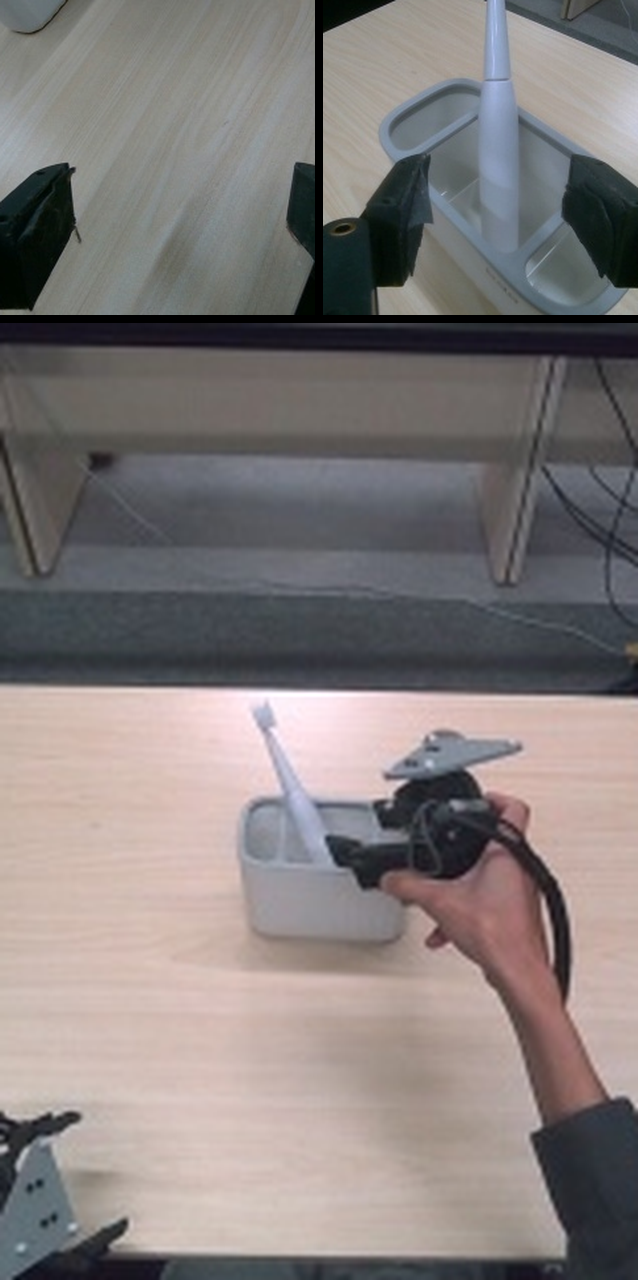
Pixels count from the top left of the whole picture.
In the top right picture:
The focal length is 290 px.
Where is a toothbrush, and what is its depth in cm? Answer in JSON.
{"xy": [499, 149], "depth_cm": 16.3}
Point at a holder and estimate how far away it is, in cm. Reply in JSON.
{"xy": [410, 116], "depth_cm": 18.1}
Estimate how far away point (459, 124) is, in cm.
16.9
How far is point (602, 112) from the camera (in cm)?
32.4
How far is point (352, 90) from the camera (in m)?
0.360
